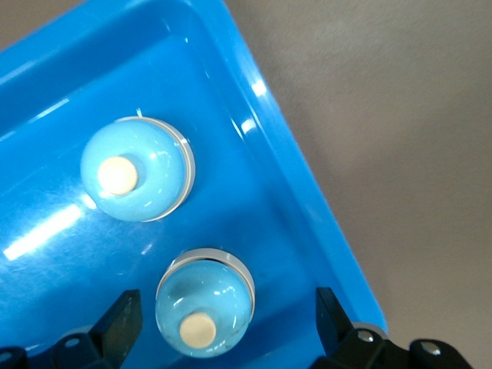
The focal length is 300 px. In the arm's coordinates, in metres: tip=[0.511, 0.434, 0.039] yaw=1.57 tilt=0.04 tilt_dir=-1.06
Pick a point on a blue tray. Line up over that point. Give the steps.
Blue tray: pixel (171, 61)
Where the gripper would land: (229, 284)
Error right in the image ≈ -0.036 m
Error up in the image ≈ 0.133 m
Image right, in the arm's axes = (cos(yaw), sin(yaw)) = (cos(1.57), sin(1.57)) = (0.001, 1.000)
Image up, in the arm's axes = (-sin(yaw), cos(yaw)) = (-1.000, 0.001)
Move = error right · image right + error up · image up = -0.036 · (0.001, 1.000) + 0.133 · (-1.000, 0.001) = (-0.133, -0.036) m
Target = tip + move = (0.511, 0.434) + (-0.133, -0.036) = (0.378, 0.398) m
Distance to move = √((-0.133)² + (-0.036)²) = 0.138 m
Already lined up (within 0.02 m)? 0.138 ≥ 0.02, so no
